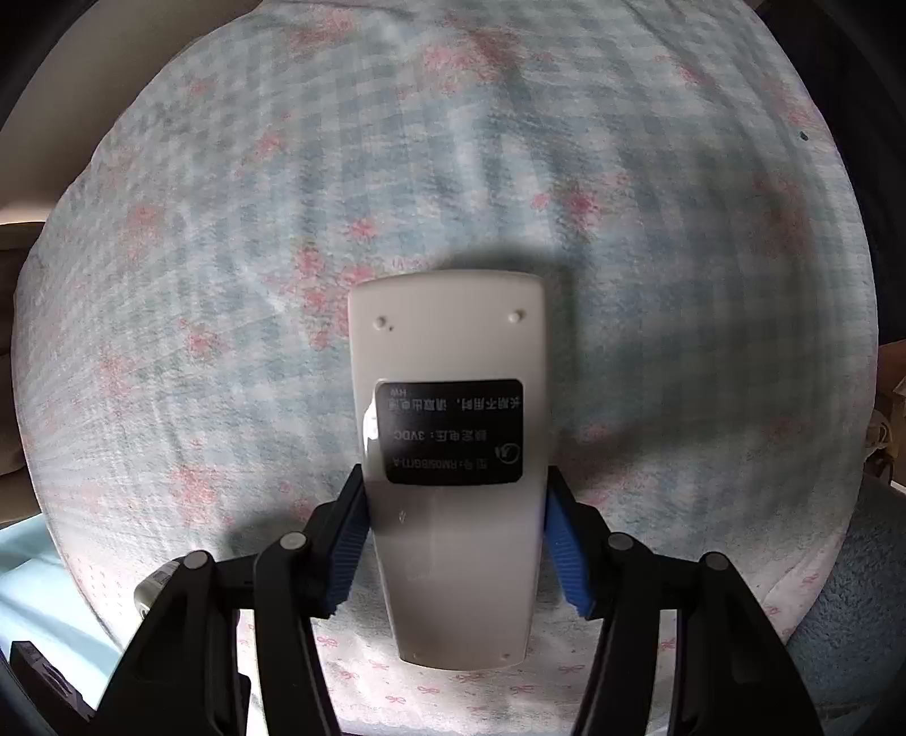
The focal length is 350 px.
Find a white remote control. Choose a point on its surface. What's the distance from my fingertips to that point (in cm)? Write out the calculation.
Where the fingertips would meet: at (459, 474), depth: about 12.9 cm
White remote control: at (449, 453), depth: about 9.4 cm
Ahead = object depth - fingertip depth = 9.4 - 12.9 = -3.5 cm
Right of the fingertips: about -0.3 cm
Down from the fingertips: about -1.6 cm
Total distance = sqrt(ahead^2 + right^2 + down^2) = sqrt((-3.5)^2 + (-0.3)^2 + (-1.6)^2) = 3.9 cm
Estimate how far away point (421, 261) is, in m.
0.138
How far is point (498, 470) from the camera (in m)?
0.094
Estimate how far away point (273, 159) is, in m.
0.135
